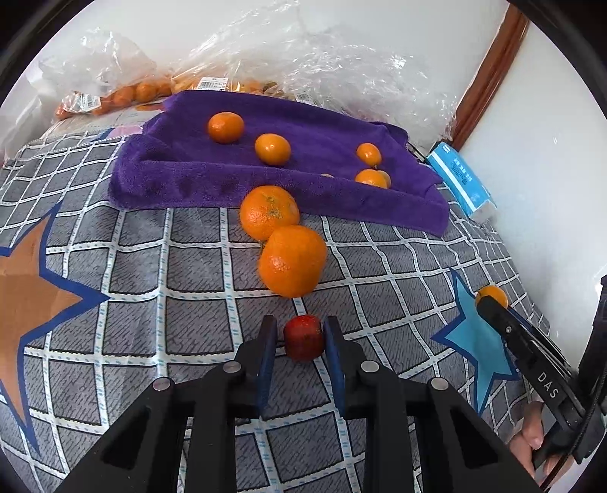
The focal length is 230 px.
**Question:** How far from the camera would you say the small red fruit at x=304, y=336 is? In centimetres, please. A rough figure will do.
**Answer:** The small red fruit at x=304, y=336 sits about 11 centimetres away.

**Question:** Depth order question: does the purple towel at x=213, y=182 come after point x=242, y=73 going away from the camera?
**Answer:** no

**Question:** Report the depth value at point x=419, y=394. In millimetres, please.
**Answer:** Somewhere near 62 millimetres.

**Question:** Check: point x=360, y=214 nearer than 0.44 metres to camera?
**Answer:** yes

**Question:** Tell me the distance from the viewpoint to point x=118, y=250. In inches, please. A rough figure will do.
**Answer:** The camera is 5 inches from point x=118, y=250.

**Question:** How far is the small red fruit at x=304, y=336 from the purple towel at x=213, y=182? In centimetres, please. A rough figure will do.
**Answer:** Best guess: 12 centimetres.

